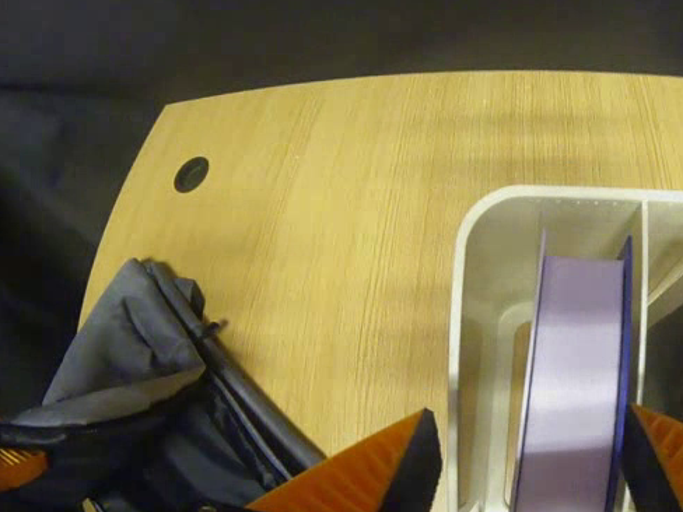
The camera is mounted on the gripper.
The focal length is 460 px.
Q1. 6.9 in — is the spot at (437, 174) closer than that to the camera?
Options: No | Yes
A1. No

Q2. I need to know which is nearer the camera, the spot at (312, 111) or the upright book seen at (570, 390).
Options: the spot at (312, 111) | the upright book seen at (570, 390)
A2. the upright book seen at (570, 390)

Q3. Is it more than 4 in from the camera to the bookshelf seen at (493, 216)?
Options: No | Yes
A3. Yes

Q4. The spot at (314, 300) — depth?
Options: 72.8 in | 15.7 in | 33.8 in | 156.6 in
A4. 15.7 in

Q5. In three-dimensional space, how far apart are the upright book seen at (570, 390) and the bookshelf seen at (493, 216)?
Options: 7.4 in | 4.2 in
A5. 4.2 in

